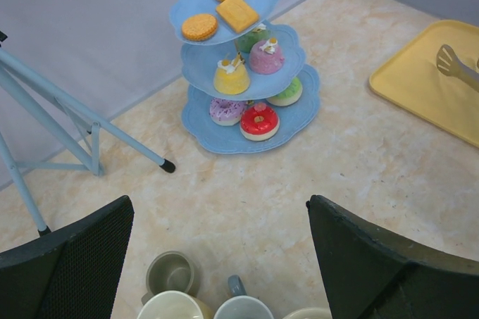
**how far do the fingers have to go forward to get to the top tier at [181, 12]
Options: 35.3 cm | 69.1 cm**
35.3 cm

**Looking at this photo, what's the depth of the red doughnut at [260, 121]?
Options: 53.3 cm | 26.6 cm**
53.3 cm

**To grab the top tier at [181, 12], do I steer left or right?
Options: right | left**
left

